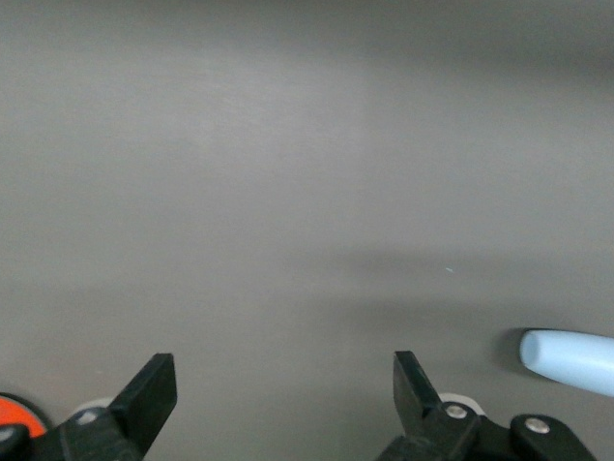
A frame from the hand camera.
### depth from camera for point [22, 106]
About 51.2 cm

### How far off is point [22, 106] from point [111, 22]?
About 16.8 cm

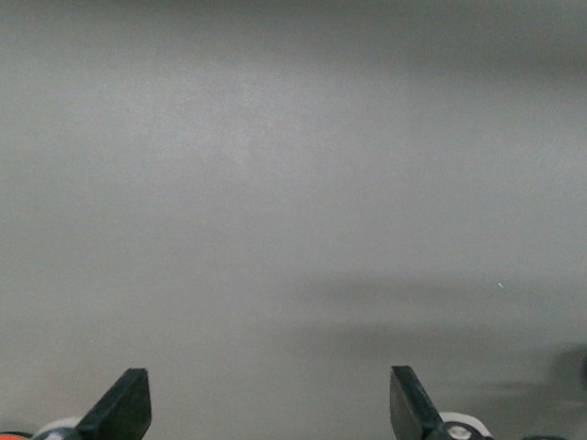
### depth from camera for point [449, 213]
About 53.9 cm

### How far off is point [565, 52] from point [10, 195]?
About 74.3 cm

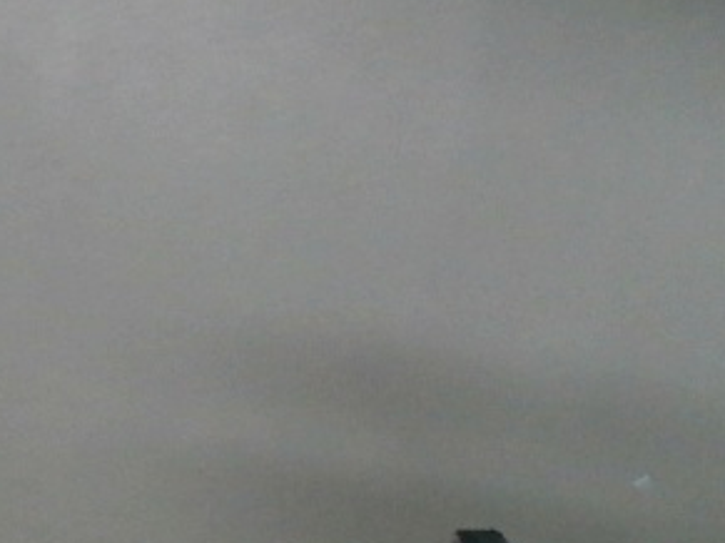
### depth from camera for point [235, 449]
About 52.8 cm

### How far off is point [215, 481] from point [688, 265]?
About 27.8 cm

